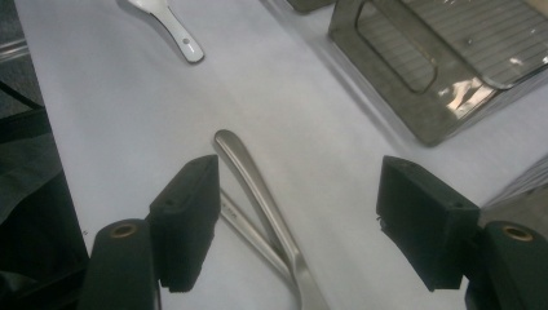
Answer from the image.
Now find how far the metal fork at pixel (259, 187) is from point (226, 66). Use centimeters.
11.9 cm
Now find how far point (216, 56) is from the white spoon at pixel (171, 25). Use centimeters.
5.2 cm
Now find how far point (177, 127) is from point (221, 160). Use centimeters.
4.6 cm
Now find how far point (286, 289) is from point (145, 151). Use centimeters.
14.0 cm
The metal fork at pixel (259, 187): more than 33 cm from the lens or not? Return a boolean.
false
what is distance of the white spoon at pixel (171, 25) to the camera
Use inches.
10.1 in
